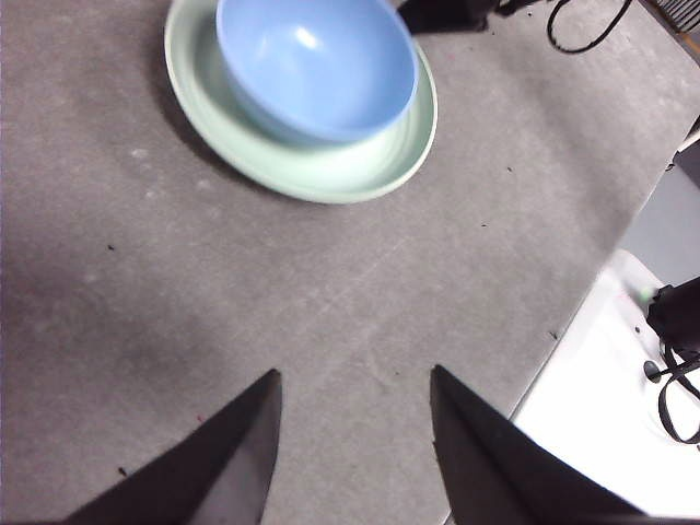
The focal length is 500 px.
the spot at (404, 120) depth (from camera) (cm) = 42
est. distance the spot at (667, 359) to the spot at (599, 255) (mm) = 108
